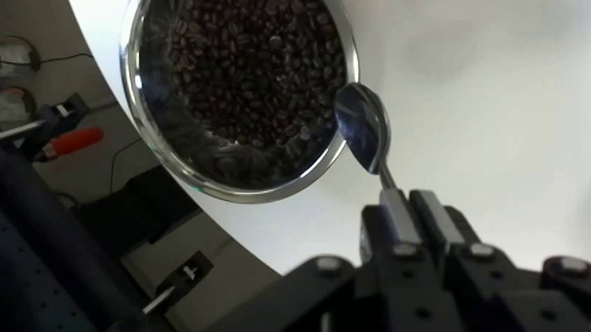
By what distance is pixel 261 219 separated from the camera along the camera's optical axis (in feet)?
1.701

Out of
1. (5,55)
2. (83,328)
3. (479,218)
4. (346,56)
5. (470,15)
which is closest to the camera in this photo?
(346,56)

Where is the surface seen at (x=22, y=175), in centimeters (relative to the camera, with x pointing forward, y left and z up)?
(49.0, 24.7, -0.9)

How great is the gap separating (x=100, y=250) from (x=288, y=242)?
0.172 m

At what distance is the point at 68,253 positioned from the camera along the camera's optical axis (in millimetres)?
486

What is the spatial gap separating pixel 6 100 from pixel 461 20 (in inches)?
62.98

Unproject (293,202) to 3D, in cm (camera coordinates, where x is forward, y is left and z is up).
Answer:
(49.9, 0.2, -3.4)

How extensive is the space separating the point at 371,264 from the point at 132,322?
0.363 meters

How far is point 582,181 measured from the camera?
1.291 ft

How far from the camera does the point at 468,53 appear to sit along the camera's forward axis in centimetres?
39.7

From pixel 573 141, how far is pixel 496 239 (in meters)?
0.099

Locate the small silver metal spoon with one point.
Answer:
(364, 125)

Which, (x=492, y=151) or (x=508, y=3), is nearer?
(x=508, y=3)

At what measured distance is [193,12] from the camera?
0.435 meters

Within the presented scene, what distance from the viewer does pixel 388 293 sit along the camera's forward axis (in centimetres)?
10.7

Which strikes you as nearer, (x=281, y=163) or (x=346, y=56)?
(x=346, y=56)

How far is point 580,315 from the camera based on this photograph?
0.319 feet

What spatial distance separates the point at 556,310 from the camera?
99 mm
